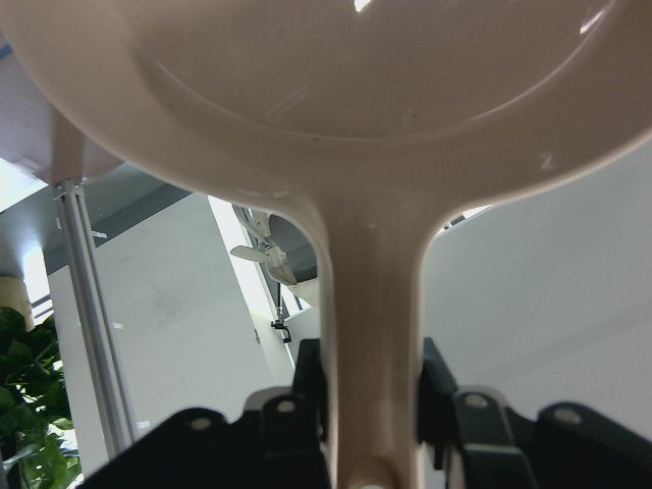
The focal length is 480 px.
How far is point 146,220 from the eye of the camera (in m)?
2.163

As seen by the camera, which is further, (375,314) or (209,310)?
(209,310)

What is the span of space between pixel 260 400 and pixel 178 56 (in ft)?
0.423

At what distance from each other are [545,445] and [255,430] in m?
0.061

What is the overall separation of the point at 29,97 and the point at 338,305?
60.7 cm

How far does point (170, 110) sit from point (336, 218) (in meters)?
0.076

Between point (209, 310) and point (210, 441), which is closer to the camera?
point (210, 441)

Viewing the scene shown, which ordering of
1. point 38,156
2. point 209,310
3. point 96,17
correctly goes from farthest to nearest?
point 209,310 > point 38,156 > point 96,17

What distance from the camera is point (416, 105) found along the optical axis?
0.179m

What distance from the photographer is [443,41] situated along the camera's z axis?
0.174 metres

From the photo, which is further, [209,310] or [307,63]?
[209,310]

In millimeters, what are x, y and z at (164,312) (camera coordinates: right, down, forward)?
(-720, 293, 2021)

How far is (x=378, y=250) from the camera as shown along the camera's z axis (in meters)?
0.136

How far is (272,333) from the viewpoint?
1.999 meters

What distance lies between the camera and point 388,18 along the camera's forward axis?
6.83 inches

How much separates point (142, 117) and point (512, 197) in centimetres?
11.9

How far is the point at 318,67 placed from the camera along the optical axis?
0.581 feet

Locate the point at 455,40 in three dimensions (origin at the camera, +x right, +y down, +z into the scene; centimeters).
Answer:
(4.4, -7.4, 17.4)

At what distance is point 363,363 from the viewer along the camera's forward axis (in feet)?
0.435

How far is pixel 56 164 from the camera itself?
0.695 metres

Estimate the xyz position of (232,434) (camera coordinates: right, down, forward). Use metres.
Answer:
(-0.021, 0.040, 0.099)

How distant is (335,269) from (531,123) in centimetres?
8.8

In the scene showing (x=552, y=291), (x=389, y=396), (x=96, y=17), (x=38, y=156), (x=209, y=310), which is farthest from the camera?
(x=209, y=310)
